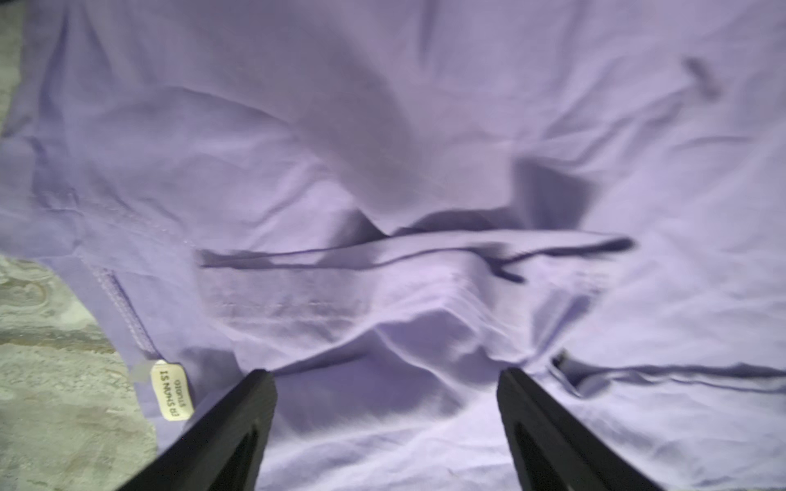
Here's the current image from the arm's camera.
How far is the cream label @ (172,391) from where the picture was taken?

around 16.0 centimeters

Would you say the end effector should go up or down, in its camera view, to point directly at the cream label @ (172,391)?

down

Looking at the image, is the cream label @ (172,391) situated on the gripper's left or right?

left

